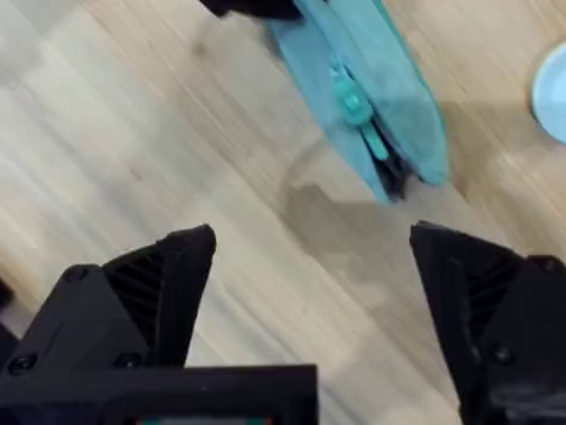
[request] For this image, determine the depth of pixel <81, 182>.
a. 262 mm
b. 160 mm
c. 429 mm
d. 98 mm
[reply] c. 429 mm
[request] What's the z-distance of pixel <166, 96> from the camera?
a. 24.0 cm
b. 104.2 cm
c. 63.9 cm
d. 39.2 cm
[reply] d. 39.2 cm
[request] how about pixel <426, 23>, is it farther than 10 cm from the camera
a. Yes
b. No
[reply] a. Yes
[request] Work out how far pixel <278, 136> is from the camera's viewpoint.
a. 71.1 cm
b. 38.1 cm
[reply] b. 38.1 cm
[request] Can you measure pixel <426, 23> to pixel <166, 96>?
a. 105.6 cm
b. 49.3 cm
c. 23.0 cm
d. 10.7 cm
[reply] c. 23.0 cm
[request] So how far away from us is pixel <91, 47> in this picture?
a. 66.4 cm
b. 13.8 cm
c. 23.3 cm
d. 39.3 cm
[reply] d. 39.3 cm
